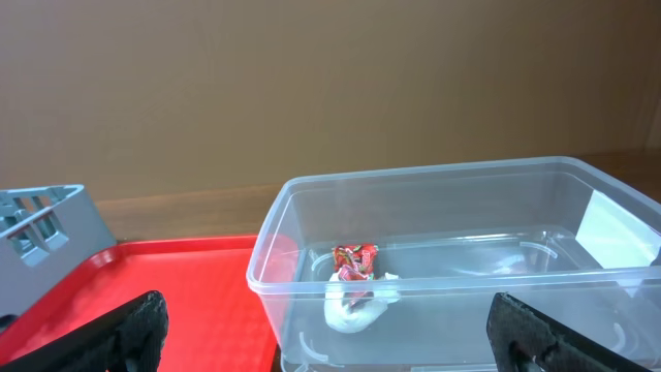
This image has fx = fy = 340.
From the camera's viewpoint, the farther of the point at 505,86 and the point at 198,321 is the point at 505,86.
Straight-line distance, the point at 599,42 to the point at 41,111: 0.938 m.
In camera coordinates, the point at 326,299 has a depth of 0.230 m.
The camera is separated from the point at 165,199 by 0.633 m.
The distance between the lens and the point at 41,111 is 0.589 m.
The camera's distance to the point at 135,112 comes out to 0.586 m.
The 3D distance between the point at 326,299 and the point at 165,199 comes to 0.508 m.
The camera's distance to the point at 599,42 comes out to 0.517 m.
